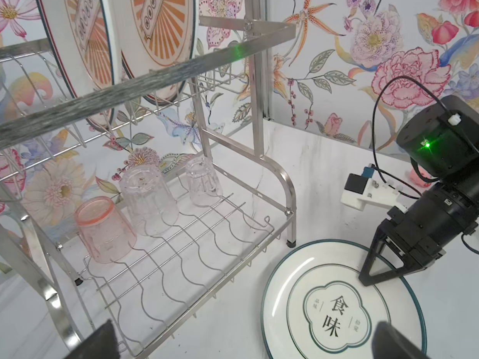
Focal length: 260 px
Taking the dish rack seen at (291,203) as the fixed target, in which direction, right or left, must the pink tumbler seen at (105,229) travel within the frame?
Right
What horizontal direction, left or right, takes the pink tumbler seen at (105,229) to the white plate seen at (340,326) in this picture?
Right
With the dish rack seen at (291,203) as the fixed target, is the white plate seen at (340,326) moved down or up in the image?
Up
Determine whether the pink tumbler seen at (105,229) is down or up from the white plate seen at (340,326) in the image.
Up
